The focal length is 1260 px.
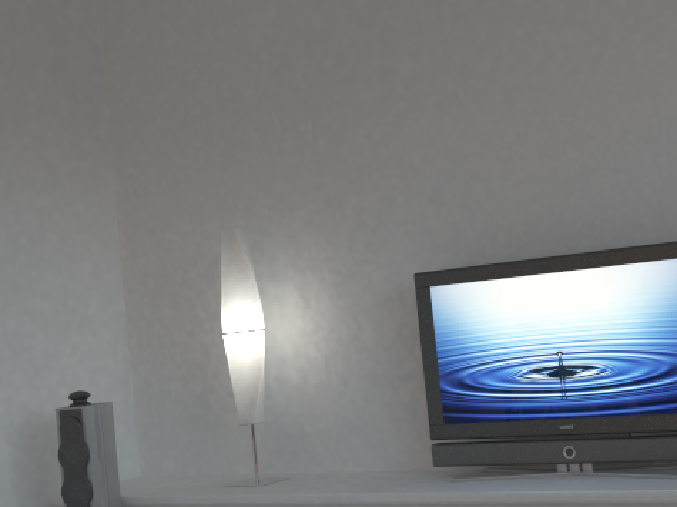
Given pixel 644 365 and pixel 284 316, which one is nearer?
pixel 644 365

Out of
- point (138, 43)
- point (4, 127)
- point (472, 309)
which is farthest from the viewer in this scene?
point (138, 43)

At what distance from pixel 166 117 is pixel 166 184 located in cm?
36

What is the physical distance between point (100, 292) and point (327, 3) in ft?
6.66

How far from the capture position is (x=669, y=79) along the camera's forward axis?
5206 millimetres

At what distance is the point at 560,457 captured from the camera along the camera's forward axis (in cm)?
525

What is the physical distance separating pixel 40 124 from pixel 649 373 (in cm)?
350

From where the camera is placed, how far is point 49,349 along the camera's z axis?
6613mm

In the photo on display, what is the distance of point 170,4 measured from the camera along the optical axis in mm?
6848

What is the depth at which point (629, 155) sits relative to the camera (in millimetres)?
5312

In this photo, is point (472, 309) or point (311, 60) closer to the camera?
point (472, 309)

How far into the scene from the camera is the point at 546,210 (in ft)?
18.2

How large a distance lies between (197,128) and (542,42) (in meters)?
2.06

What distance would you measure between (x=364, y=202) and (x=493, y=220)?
72cm

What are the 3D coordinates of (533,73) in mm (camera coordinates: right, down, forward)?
(867, -800, 5576)

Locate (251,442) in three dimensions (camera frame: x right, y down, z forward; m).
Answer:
(-0.45, 0.98, 6.56)

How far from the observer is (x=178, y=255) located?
6.84 meters

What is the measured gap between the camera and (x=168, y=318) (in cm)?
689

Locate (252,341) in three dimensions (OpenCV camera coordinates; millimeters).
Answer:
(-409, 421, 6105)

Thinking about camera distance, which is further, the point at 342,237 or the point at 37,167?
the point at 37,167

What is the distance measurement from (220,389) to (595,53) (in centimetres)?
267

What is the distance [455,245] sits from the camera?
5.82 meters

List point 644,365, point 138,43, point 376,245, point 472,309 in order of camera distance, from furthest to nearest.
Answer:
point 138,43 > point 376,245 > point 472,309 > point 644,365
